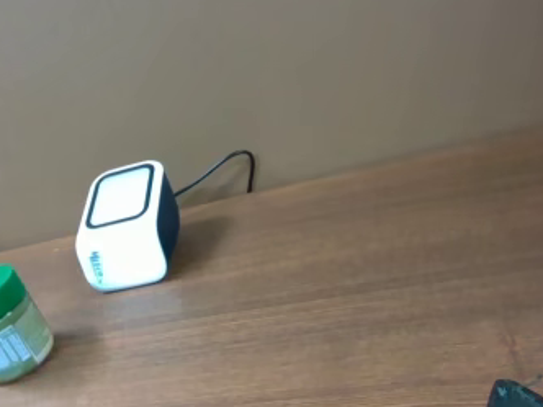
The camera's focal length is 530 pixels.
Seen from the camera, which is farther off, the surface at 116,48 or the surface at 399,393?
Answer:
That would be the surface at 116,48.
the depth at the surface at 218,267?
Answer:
I'd say 51.3 cm.
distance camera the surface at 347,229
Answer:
Its depth is about 51.0 cm.
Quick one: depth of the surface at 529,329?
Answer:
I'd estimate 34.3 cm.
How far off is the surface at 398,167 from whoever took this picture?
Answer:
The surface at 398,167 sits about 59.8 cm away.
